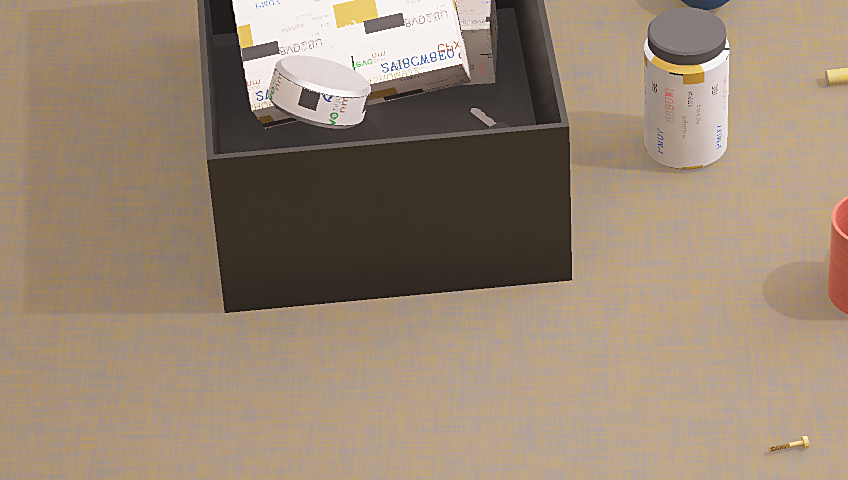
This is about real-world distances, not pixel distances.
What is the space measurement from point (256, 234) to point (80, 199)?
0.247 m

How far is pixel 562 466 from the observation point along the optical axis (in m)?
2.519

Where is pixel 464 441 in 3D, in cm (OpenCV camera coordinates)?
(3.3, 16.4, 254.6)

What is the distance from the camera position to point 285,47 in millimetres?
2743

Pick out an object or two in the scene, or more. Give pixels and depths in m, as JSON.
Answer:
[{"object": "jar", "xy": [686, 88], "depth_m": 2.728}]

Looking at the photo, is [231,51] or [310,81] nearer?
[310,81]

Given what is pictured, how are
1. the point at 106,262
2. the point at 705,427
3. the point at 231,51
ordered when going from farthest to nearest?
the point at 231,51 > the point at 106,262 > the point at 705,427

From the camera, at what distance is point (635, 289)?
2.677 metres

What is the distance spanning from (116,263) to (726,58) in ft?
1.847

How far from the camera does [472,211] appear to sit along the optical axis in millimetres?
2629

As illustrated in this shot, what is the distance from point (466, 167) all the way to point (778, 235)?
12.04 inches

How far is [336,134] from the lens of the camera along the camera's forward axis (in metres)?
2.851

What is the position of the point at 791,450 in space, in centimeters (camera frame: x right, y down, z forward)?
(29.7, 17.0, 252.1)

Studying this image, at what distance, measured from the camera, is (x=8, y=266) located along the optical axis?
8.979ft

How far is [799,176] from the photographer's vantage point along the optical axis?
2782 mm

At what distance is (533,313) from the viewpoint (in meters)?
2.660

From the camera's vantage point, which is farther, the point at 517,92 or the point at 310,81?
the point at 517,92

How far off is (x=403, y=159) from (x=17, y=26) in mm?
578
